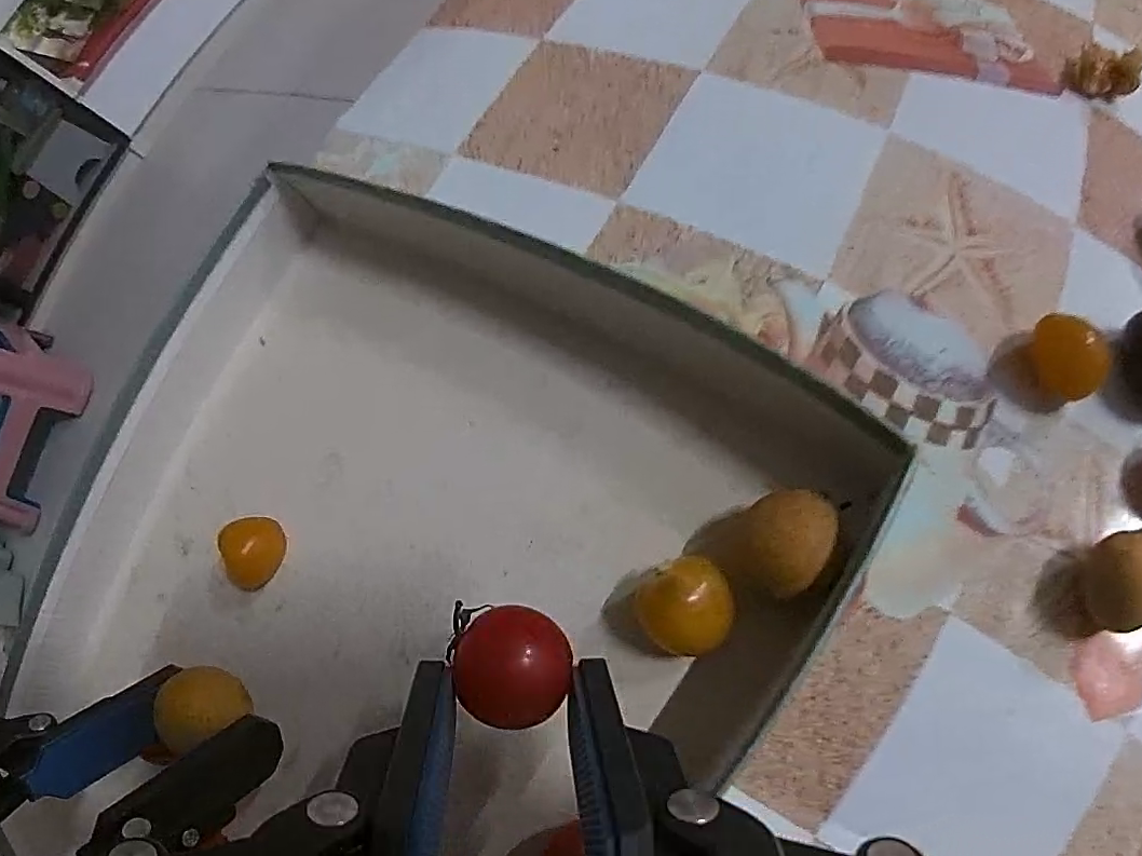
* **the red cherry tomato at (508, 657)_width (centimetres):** 2.2
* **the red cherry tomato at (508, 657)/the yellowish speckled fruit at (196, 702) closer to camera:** red cherry tomato
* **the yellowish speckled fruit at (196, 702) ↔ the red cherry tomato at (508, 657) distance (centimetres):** 8.7
